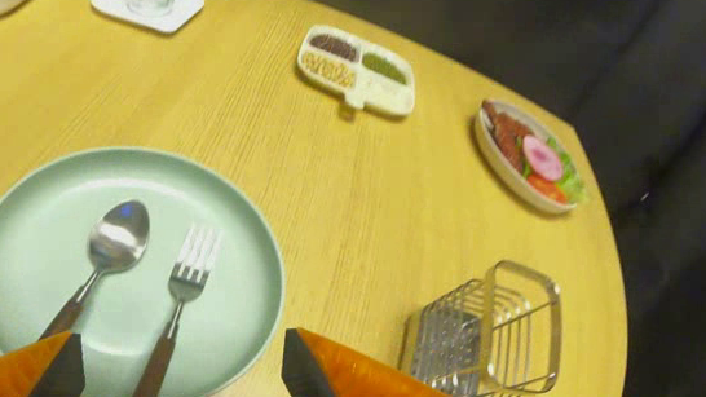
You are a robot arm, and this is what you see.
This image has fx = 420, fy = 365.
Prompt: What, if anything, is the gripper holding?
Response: Nothing

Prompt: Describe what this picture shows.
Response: A wooden table holds a pale green plate with a spoon and fork on it, a wire basket, a divided dish of small foods and a bowl of food with vegetables, with orange gripper tips at the bottom edge.

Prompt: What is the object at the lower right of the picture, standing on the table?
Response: A metal wire basket

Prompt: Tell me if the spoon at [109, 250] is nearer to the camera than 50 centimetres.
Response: yep

